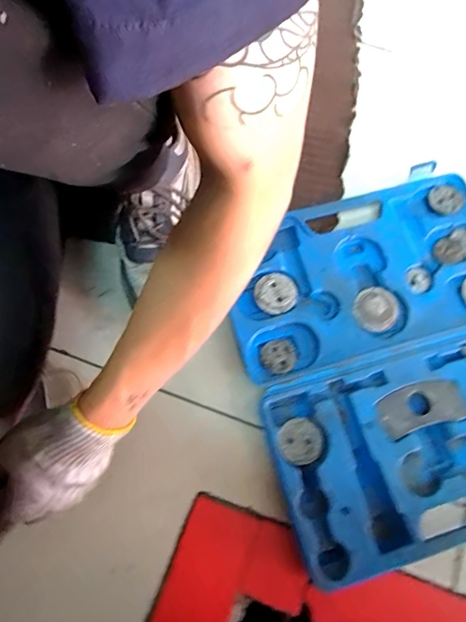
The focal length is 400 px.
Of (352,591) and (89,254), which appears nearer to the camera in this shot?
(352,591)

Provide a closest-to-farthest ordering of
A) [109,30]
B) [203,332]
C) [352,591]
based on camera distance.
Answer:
1. [109,30]
2. [203,332]
3. [352,591]

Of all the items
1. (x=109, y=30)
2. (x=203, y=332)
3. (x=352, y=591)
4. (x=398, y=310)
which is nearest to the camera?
(x=109, y=30)

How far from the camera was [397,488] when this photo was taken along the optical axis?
408 mm

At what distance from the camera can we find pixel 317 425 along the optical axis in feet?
1.421

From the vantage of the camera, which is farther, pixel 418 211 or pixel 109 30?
pixel 418 211

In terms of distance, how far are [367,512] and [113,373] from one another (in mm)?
286

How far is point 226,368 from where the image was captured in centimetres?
45.6

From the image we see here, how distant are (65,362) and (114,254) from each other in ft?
0.465

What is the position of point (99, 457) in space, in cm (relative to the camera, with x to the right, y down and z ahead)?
(-11.7, 12.8, 35.1)

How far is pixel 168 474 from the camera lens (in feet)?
1.406

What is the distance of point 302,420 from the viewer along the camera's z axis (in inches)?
17.16

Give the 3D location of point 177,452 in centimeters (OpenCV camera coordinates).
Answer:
(-6.1, 15.5, 43.7)

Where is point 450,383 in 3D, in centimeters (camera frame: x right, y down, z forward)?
(24.0, 8.0, 44.1)

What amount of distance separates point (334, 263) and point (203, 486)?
297mm

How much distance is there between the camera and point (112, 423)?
32.8 centimetres

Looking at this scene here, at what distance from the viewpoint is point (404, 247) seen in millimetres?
499

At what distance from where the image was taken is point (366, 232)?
0.504 meters

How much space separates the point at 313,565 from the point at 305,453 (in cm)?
10.2

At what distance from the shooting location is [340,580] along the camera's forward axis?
380 mm

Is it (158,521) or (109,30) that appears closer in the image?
(109,30)

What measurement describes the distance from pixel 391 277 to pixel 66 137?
0.421 metres

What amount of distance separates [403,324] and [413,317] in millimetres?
14
